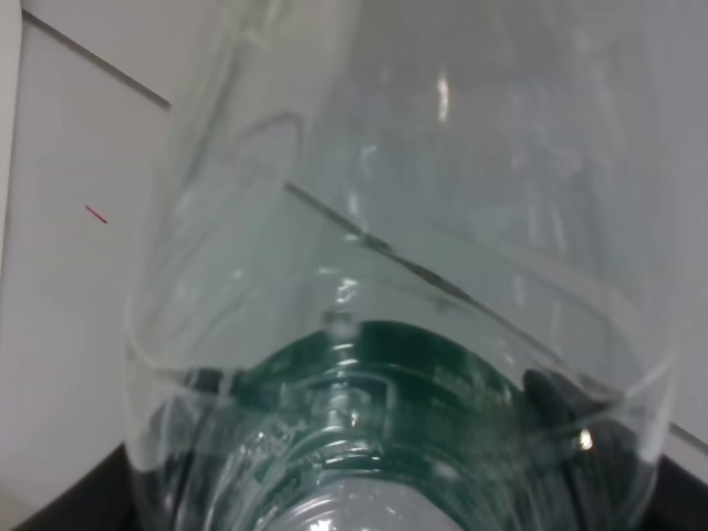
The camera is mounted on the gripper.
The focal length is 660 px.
[request] Does point (113, 204) appear closer to the camera than point (73, 413) in this picture?
[reply] Yes
[request] Which is at less depth: point (50, 195) or point (38, 445)? Reply in plain English.
[reply] That would be point (50, 195).
[request] Which object lies further away from the lens, point (58, 211) or point (83, 86)? Reply in plain English.
[reply] I'd go with point (58, 211).
[request] Estimate how far from the lens point (695, 385) is. Reply in plain English.
[reply] About 10.8 in.
[request] Using depth, how far is point (38, 445) from point (58, 211)? Reply in plain English.
[reply] Best guess: 7.9 in.
